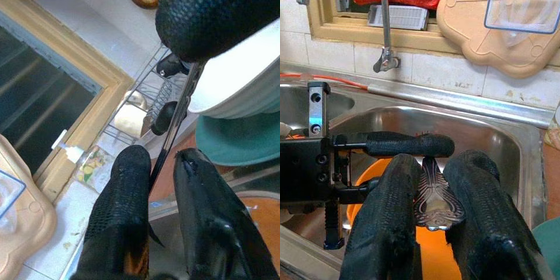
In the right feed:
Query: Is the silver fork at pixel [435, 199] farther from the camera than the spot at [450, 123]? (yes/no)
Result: No.
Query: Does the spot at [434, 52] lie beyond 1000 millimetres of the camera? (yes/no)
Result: No.
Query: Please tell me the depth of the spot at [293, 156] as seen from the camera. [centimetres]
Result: About 12.9 centimetres.
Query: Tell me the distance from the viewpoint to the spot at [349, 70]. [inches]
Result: Roughly 27.6 inches.
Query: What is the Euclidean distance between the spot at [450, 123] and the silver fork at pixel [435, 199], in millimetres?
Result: approx 438 millimetres
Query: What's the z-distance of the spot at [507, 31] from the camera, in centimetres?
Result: I'd say 46.5 centimetres.
